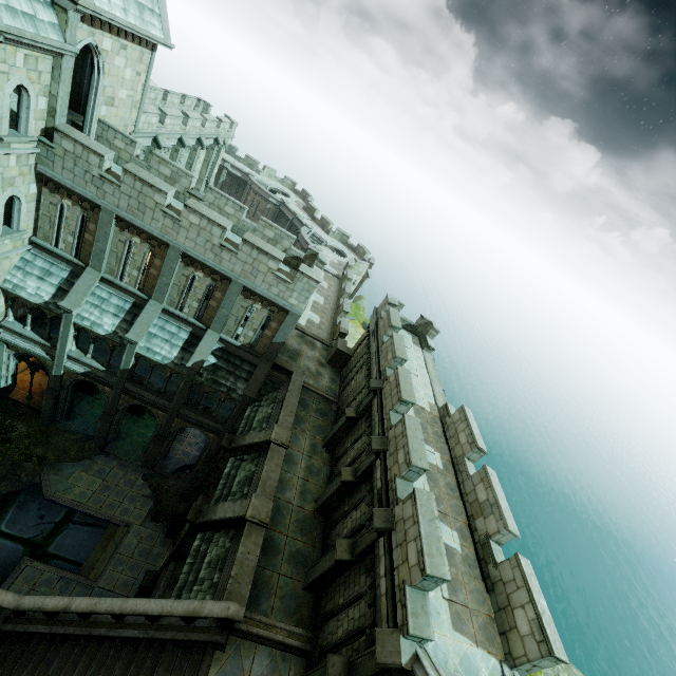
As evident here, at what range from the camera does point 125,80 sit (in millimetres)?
16891

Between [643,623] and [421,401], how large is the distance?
76.5m

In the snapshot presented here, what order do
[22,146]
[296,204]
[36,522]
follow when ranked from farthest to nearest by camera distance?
1. [296,204]
2. [36,522]
3. [22,146]

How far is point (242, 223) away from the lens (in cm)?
1858

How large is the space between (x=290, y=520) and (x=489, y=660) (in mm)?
7582

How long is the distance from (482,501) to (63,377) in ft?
72.5

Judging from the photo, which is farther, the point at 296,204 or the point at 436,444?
the point at 296,204

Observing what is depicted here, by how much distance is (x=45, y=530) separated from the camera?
17453 mm

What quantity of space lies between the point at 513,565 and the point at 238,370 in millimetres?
14843

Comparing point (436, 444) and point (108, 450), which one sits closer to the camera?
point (436, 444)

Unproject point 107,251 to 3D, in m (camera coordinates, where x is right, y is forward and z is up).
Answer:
(-11.19, 16.39, 4.17)

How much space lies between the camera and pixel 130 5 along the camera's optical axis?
14492 millimetres

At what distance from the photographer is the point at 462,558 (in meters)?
10.3

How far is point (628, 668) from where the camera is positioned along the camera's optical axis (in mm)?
48156

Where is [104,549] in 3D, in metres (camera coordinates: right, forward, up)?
(-12.49, 18.05, -11.31)

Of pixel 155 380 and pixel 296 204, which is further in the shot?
pixel 296 204

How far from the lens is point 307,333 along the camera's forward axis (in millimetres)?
24344

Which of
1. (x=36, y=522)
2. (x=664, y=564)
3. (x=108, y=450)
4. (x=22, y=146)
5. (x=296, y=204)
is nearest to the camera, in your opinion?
(x=22, y=146)

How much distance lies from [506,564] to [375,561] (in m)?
3.83

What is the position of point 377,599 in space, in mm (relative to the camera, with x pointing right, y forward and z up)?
(1021, 8711, -6737)

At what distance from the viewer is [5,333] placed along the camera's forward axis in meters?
17.8

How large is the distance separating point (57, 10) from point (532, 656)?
81.2ft

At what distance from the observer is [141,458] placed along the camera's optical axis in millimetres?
22062
